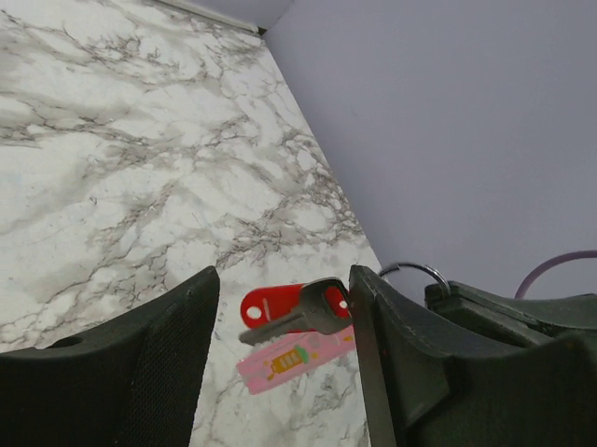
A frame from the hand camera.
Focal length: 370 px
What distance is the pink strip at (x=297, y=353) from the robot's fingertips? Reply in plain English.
The straight-line distance between the gripper tips and the pink strip at (x=297, y=353) is 5.3 centimeters.
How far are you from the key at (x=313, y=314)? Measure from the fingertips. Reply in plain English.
Measured from the fingertips, the key at (x=313, y=314) is 2.4 centimeters away.
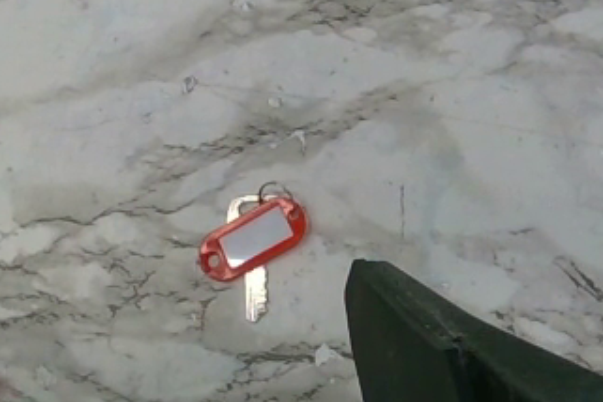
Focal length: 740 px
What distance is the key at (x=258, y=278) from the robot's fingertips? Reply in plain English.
The straight-line distance between the gripper tips and the key at (x=258, y=278) is 16.1 centimeters.
